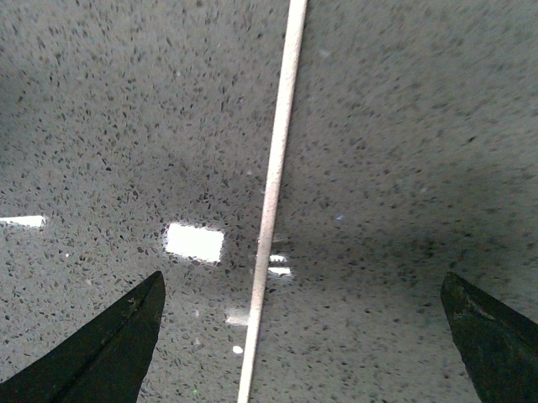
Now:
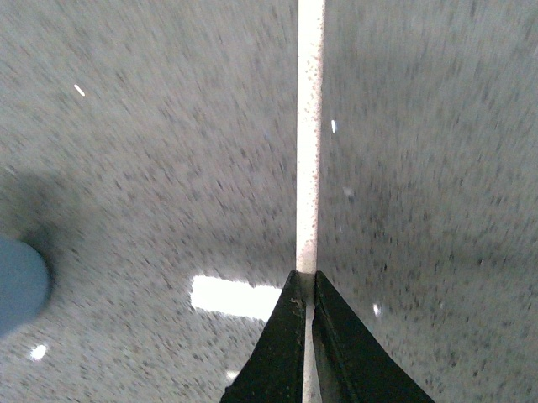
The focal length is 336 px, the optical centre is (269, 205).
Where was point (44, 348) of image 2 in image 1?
out of view
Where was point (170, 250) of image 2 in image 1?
[106, 124]
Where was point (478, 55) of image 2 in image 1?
out of view
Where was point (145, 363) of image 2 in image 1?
[80, 258]
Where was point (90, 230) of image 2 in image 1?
[6, 100]
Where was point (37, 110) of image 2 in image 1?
out of view
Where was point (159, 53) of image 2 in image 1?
out of view
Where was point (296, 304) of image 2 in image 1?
on the gripper
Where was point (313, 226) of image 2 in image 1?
moved
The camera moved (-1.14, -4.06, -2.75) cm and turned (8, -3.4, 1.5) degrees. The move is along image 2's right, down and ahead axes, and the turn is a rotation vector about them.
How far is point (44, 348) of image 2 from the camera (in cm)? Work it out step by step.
Same point in image 1: out of view, so can't triangulate
Depth ≈ 20.7 cm
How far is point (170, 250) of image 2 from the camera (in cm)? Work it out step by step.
Same point in image 1: (106, 124)
Lens distortion: small
Without the rotation = (106, 124) rotated by (-8, 3.4, -1.5) degrees = (132, 178)
Parallax in y = 178 - 250 = -72 px
Pixels from centre = 178 - 205 = -27 px
Depth = (focal length * move down - pixels from centre * move ahead) / parallax = (336 * (-4.06) - (-27) * (-2.75)) / (-72) = (-1364.16 - 74.25) / (-72) = -1438.41 / (-72) = 20.0 cm
